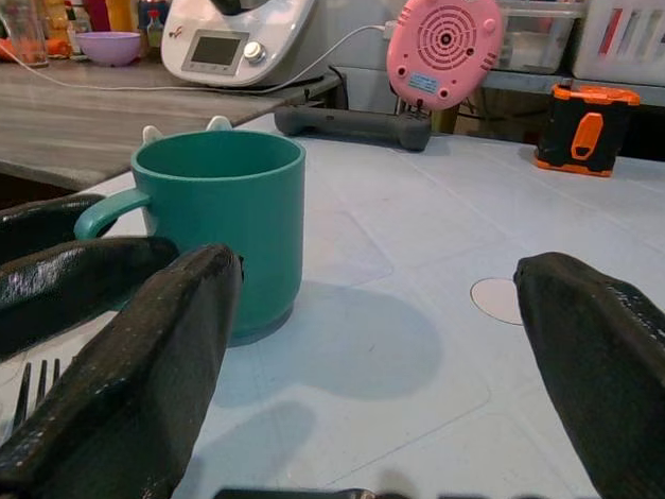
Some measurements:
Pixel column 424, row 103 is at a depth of 55.4 centimetres.
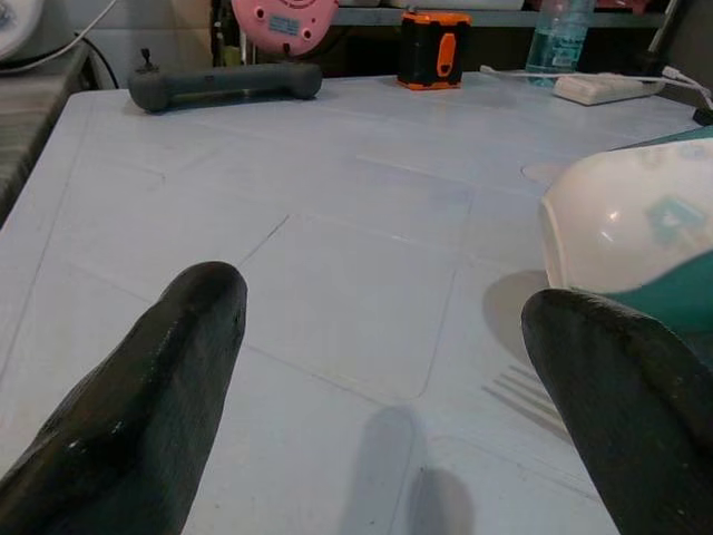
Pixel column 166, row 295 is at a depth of 8.0 centimetres.
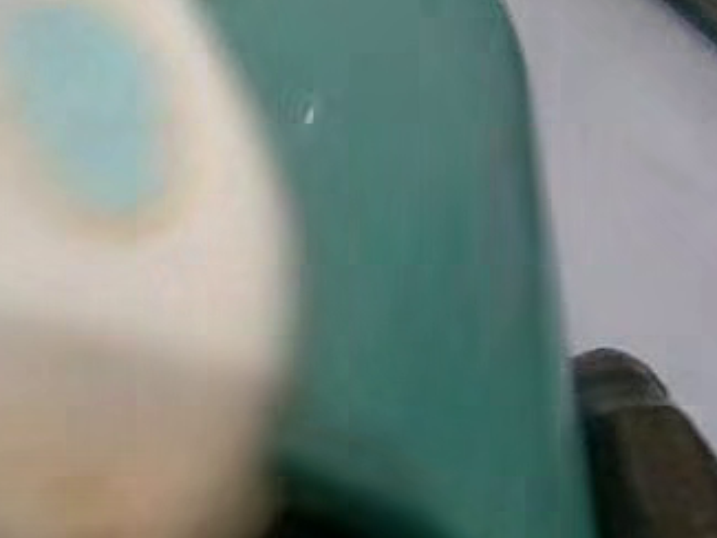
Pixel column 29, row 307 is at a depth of 6.4 centimetres.
